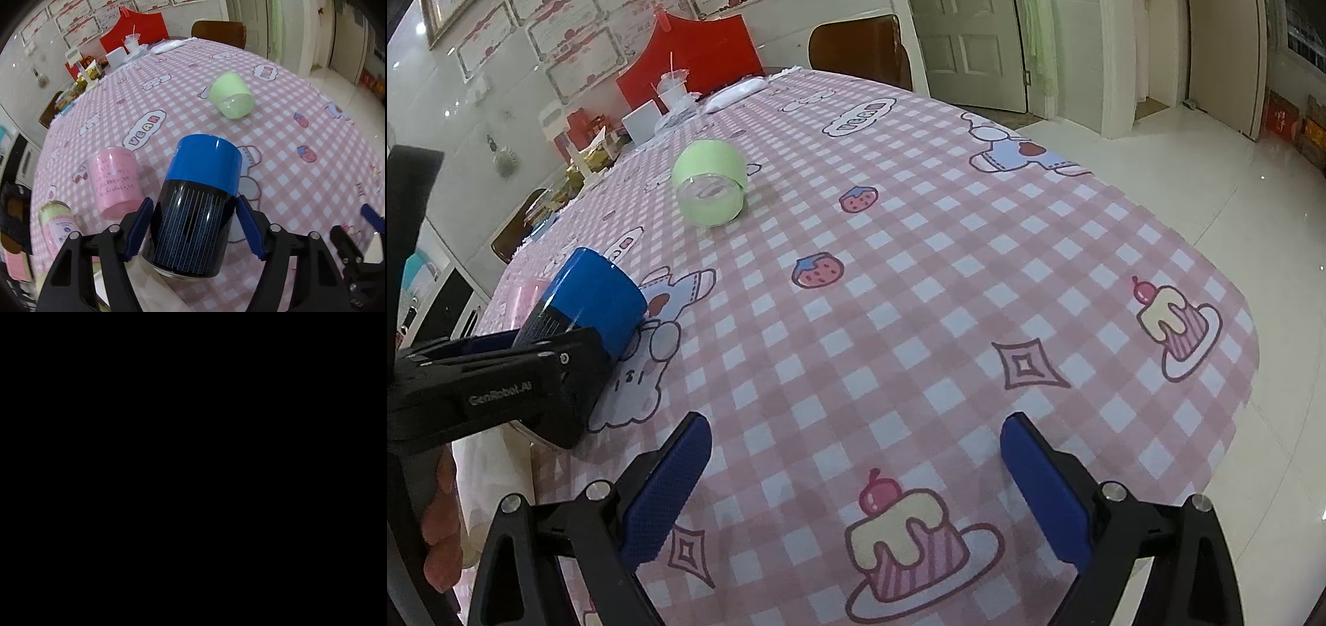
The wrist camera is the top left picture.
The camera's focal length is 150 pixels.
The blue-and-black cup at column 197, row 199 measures 2.2 inches across.
